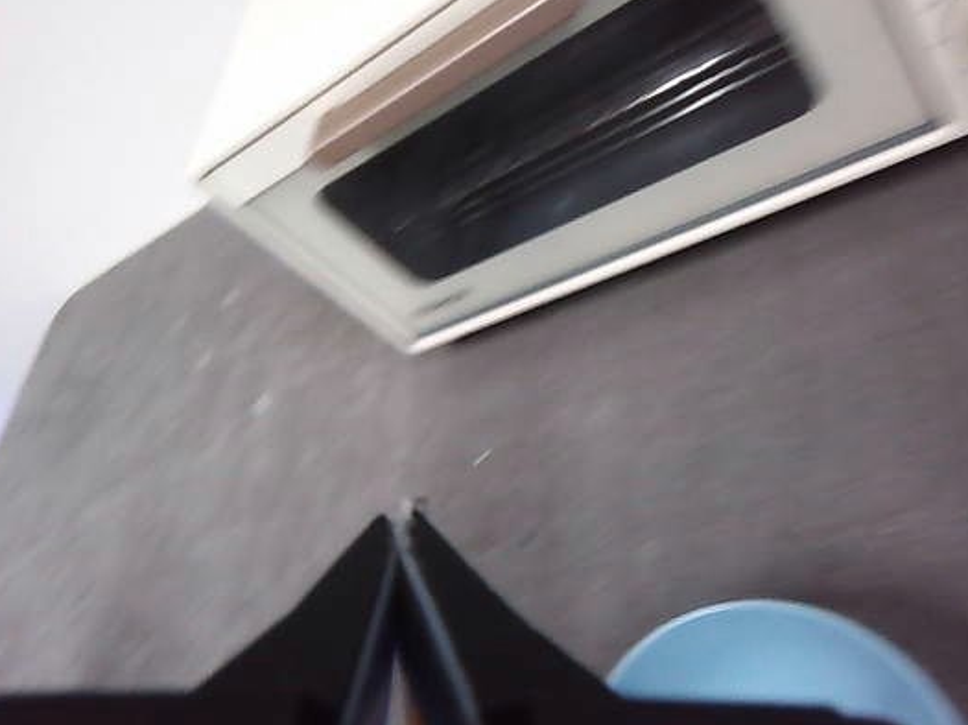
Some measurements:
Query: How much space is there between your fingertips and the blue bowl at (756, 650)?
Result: 0.200 meters.
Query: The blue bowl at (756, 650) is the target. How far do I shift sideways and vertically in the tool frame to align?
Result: Right by 0.118 meters, then down by 0.116 meters.
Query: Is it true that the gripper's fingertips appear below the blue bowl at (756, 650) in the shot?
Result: No.
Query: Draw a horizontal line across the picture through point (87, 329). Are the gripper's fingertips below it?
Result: Yes.
